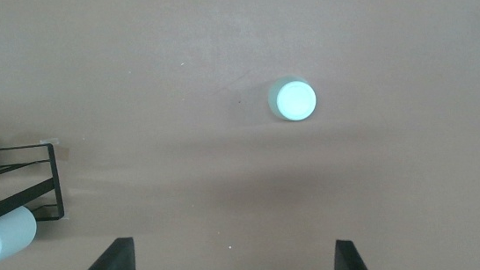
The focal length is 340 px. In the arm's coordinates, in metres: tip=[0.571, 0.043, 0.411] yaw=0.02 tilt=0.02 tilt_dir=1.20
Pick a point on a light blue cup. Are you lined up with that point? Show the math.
Light blue cup: pixel (9, 233)
Going straight down, the gripper lands at: (250, 136)
Gap right in the image ≈ -0.325 m
Gap up in the image ≈ -0.110 m
Image right, in the arm's axes = (cos(yaw), sin(yaw)) = (cos(0.02), sin(0.02)) = (1.000, 0.020)
Image up, in the arm's axes = (-sin(yaw), cos(yaw)) = (-0.020, 1.000)
Move = gap right × image right + gap up × image up = -0.325 × (1.000, 0.020) + (-0.110) × (-0.020, 1.000) = (-0.323, -0.117) m
Goal = tip + move = (0.571, 0.043) + (-0.323, -0.117) = (0.248, -0.074) m
Distance to move = √((-0.323)² + (-0.117)²) = 0.344 m
Lined up (within 0.02 m)? 0.344 ≥ 0.02, so no
